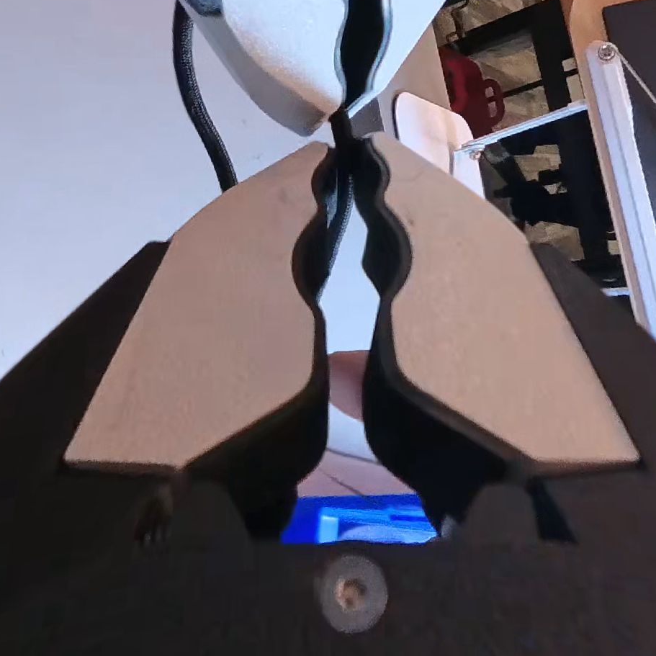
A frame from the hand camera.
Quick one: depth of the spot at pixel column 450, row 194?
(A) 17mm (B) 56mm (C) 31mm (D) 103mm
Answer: D
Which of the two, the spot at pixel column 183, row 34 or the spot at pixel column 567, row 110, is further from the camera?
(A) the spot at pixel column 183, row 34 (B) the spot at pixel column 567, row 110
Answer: B
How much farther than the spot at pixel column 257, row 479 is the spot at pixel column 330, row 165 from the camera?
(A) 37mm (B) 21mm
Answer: A
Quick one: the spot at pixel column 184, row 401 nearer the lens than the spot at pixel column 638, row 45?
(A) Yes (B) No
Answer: A
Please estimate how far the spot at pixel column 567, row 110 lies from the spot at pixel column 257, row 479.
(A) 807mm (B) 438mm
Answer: B
